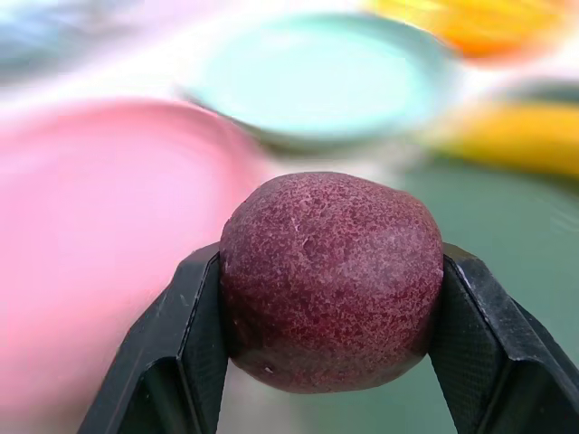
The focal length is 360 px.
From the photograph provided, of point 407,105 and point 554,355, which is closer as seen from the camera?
point 554,355

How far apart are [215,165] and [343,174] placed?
5.89 inches

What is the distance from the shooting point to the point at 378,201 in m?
0.083

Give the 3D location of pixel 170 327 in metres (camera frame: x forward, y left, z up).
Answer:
(0.065, 0.022, -0.020)

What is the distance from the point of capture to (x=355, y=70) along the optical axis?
11.91 inches

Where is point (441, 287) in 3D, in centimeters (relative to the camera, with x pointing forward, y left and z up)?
(7.9, -3.4, -1.5)

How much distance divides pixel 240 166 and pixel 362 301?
16.3 centimetres

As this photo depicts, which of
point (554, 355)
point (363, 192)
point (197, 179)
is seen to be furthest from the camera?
point (197, 179)

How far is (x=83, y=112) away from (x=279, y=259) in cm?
24.3

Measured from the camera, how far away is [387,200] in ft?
0.277

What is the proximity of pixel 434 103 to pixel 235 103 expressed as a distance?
0.149 meters

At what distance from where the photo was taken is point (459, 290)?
7.3cm

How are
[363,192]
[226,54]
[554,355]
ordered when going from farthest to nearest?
[226,54], [363,192], [554,355]

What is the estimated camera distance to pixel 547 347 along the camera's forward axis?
6.1 cm

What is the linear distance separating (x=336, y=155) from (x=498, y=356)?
0.184 meters

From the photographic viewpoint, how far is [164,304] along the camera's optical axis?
70 millimetres

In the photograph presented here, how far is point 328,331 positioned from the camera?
7.1cm

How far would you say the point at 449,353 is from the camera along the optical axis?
0.076m

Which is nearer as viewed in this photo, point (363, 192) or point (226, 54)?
point (363, 192)

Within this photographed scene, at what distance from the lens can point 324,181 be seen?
87mm

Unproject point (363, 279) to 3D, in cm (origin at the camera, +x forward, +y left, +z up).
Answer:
(7.2, -1.5, -1.2)

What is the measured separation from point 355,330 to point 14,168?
26.3 cm

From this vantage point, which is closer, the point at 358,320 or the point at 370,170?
the point at 358,320
